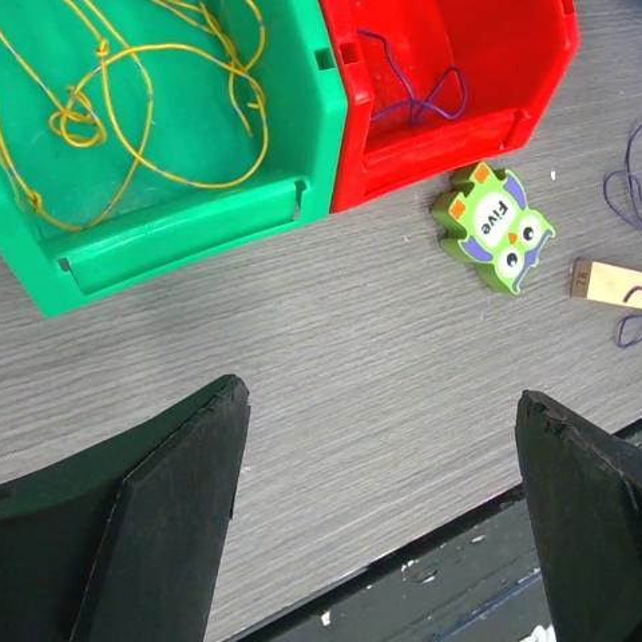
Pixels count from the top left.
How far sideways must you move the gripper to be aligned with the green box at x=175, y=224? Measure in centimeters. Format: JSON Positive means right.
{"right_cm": -7.7}
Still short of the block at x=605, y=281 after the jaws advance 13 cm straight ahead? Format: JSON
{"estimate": true}
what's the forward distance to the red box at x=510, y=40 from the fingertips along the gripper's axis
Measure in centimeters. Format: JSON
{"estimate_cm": 20.2}
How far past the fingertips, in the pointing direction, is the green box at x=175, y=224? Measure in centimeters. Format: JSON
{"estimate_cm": 8.5}
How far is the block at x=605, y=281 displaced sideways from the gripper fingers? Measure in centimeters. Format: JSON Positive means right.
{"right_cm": 14.3}
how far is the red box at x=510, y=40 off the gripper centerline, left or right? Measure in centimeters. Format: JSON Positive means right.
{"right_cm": 6.2}
